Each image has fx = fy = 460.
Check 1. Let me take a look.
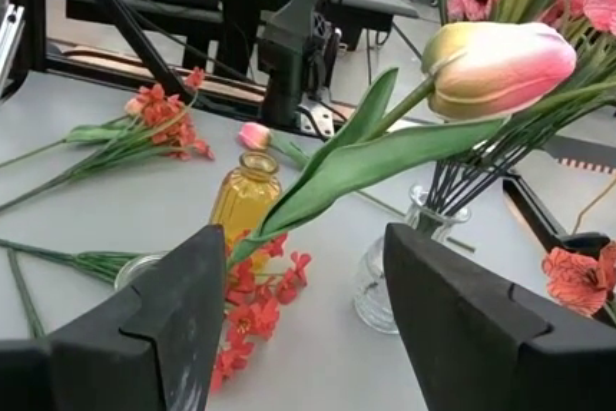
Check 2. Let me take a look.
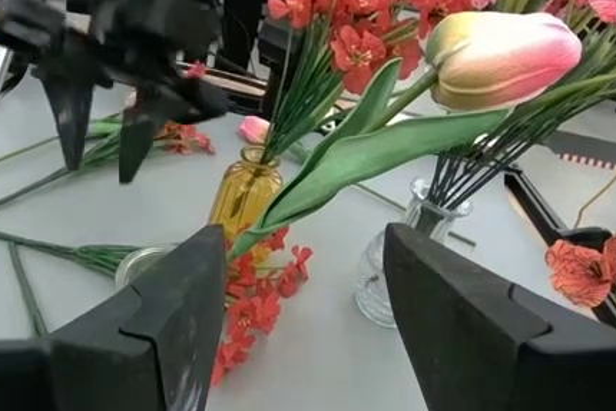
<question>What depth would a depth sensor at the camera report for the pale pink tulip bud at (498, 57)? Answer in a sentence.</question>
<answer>The pale pink tulip bud at (498, 57) sits about 5 inches away.</answer>
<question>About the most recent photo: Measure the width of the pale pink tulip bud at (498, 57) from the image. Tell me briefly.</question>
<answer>Maybe 1 inch.</answer>
